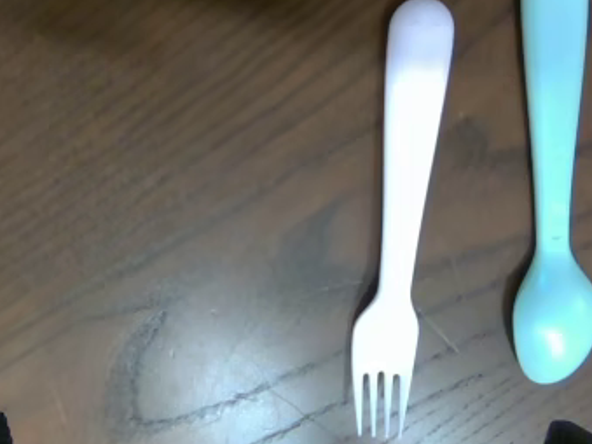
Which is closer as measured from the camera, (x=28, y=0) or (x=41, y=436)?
(x=28, y=0)

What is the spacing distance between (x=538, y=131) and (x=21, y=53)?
7.15 inches

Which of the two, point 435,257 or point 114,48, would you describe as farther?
point 435,257

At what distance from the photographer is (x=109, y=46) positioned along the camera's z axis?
19.4cm

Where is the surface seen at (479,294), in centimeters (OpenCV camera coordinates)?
(7.1, 2.8, 22.1)

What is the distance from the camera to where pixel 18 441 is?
8.76 inches

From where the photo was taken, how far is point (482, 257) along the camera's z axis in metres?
0.22

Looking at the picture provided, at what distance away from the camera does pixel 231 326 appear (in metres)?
0.22

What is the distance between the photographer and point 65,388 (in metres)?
0.22

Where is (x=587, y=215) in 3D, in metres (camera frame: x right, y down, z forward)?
(0.109, -0.002, 0.217)

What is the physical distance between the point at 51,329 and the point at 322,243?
0.11 metres

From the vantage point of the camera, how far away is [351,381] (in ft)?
0.74

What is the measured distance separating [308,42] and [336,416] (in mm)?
144

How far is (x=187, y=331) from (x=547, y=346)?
13.7 centimetres

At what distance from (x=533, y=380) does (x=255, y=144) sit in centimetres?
14.6

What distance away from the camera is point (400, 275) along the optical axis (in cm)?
20.9

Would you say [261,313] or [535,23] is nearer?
[535,23]

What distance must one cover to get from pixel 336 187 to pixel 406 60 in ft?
0.16

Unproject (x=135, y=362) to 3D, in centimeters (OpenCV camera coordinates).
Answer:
(-6.4, 5.6, 21.8)

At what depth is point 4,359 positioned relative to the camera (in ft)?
0.70

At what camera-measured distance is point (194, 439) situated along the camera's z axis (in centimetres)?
22.7
